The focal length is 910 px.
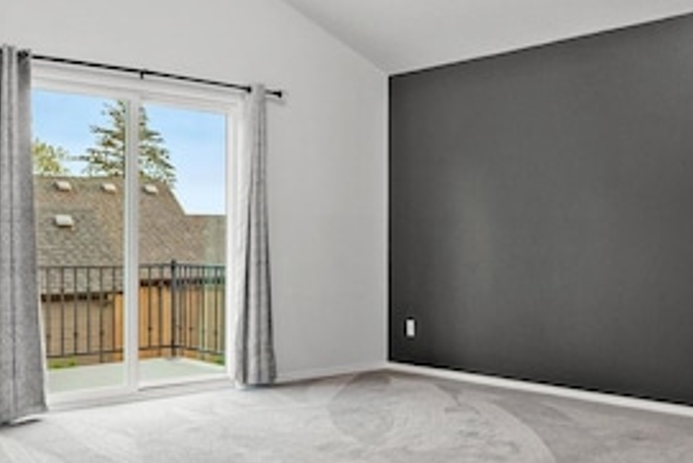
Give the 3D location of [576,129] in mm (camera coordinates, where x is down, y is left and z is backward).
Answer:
(-695, -1567, -5990)

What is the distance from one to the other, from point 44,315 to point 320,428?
78.4 inches

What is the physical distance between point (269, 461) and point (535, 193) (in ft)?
9.21

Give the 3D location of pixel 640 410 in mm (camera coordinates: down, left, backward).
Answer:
(1105, -1816, -5441)

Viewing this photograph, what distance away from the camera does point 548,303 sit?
6172 millimetres

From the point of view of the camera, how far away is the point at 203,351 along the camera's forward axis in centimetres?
677

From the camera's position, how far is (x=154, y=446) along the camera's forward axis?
4.93 m

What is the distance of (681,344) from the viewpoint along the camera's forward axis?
535 cm

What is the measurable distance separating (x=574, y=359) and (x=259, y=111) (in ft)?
9.31

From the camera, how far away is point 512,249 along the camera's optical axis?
643 cm

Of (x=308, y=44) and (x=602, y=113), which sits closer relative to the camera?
(x=602, y=113)

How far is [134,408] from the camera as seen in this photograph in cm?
598

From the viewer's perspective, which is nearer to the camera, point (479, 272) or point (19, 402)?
point (19, 402)

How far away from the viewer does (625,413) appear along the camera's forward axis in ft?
17.7

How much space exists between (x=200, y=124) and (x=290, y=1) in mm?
1160

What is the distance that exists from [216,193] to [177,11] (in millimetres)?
1299

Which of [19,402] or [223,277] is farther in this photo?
[223,277]

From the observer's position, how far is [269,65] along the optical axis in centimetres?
682

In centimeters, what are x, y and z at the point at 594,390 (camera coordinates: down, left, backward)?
(105, -165, -589)

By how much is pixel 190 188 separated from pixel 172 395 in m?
1.43

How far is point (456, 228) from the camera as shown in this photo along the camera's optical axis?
22.5ft
